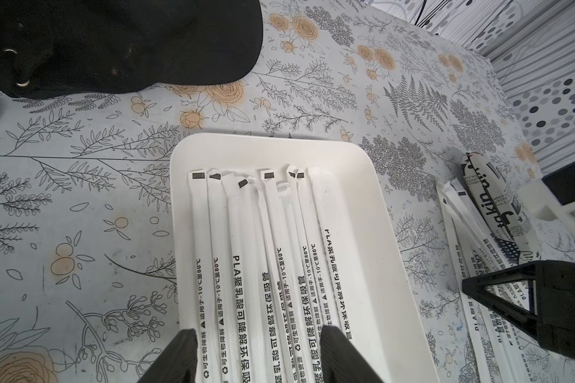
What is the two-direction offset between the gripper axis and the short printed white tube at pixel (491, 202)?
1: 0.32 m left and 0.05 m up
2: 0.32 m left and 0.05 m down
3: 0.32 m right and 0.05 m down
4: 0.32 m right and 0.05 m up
3
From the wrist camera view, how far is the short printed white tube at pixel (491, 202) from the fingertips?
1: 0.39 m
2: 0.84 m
1
